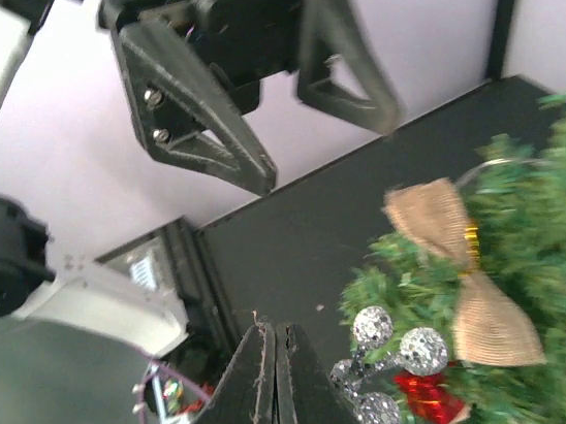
**Question:** The bow at pixel [459, 264] is how far from the camera in centimeters?
**Answer:** About 22.3 centimeters.

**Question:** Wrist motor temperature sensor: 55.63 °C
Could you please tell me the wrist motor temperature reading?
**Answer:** 55.63 °C

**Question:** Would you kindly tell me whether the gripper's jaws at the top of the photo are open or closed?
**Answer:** The gripper's jaws are open, with a gap between them.

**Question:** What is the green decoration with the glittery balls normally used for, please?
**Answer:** Festive decorating, such as at Christmas

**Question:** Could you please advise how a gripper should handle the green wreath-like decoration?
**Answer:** Gently, without crushing its trimmings

